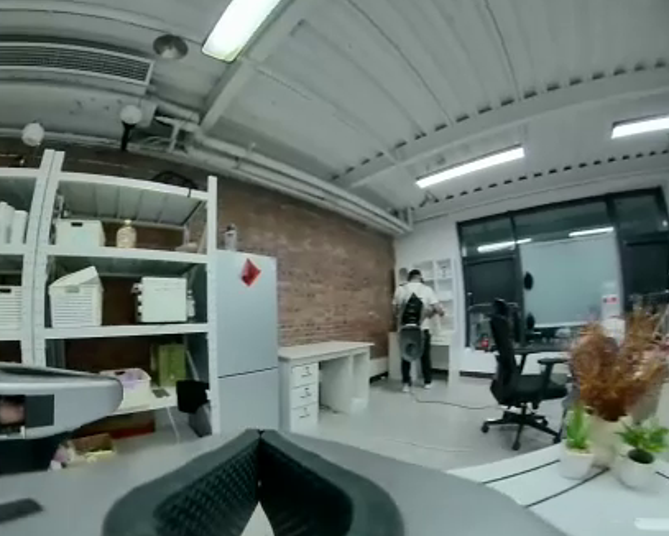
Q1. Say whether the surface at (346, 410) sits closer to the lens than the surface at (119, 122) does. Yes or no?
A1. no

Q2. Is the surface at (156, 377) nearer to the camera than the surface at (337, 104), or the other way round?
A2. surface at (156, 377)

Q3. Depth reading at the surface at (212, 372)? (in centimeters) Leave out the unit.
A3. 123

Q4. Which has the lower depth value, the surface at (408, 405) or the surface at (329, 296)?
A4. surface at (408, 405)

